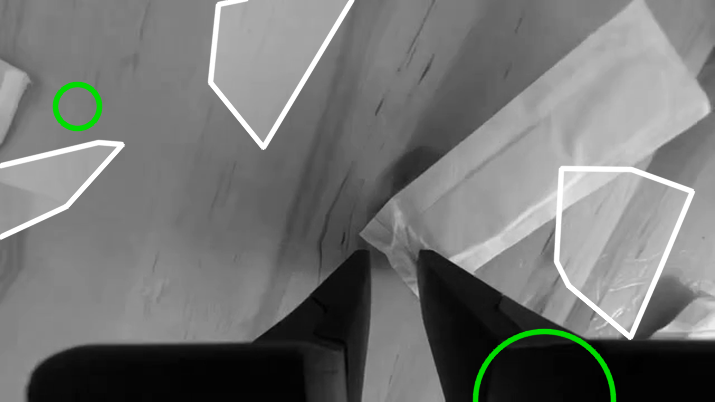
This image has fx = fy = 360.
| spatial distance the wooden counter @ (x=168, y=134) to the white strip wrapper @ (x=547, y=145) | 106 millimeters. |
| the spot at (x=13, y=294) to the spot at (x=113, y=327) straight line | 30 millimeters. |
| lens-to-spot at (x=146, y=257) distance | 108 millimeters. |
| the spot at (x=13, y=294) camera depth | 109 millimeters. |
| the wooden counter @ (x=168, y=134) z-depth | 101 millimeters. |
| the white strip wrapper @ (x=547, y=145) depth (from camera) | 100 millimeters. |
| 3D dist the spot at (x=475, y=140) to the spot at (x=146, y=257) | 103 millimeters. |
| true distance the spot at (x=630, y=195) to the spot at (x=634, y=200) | 2 millimeters. |
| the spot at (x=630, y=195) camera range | 111 millimeters. |
